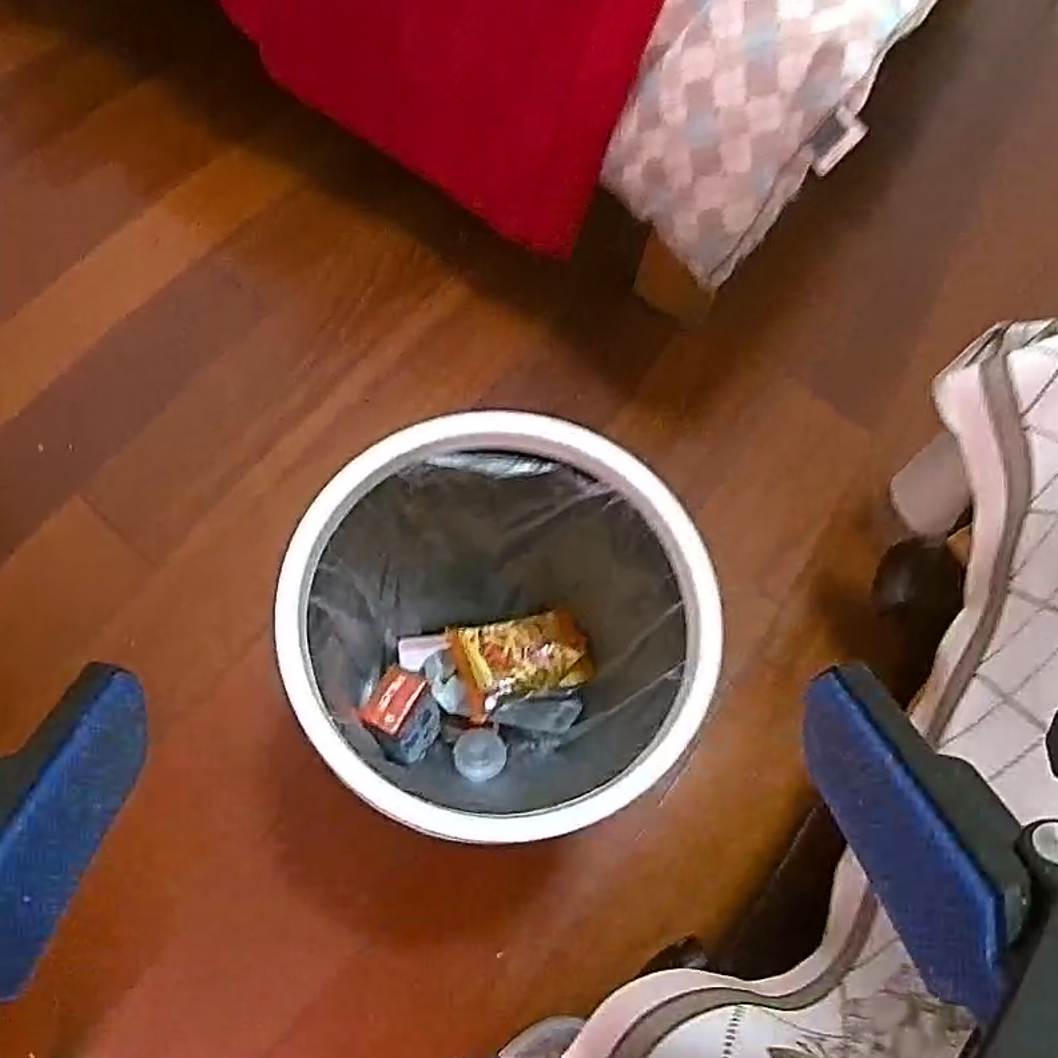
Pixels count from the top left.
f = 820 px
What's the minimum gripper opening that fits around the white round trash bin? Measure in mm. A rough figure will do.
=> Roughly 244 mm.
